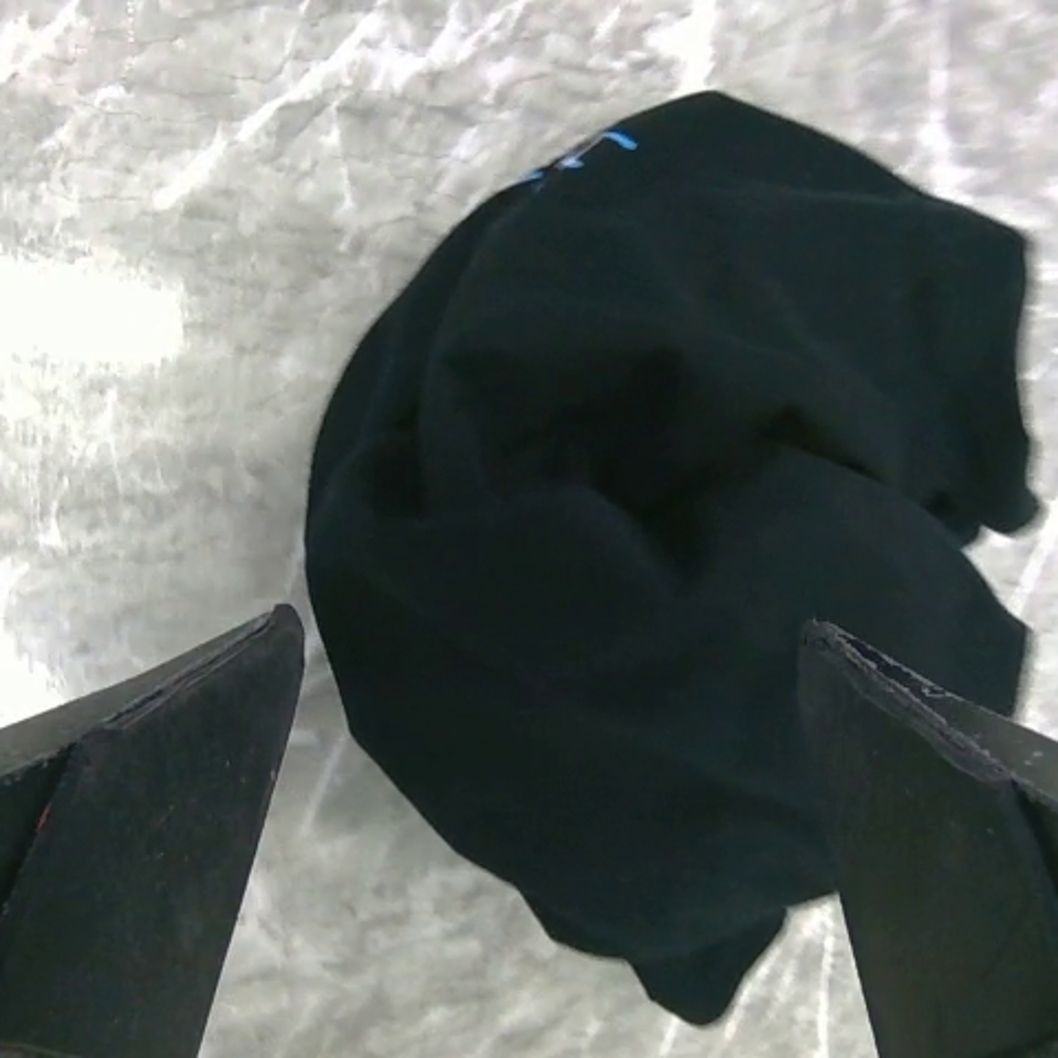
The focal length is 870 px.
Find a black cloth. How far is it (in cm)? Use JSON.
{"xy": [684, 406], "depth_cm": 19.6}
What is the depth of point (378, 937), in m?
0.28
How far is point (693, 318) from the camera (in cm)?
19.4
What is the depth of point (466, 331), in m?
0.20
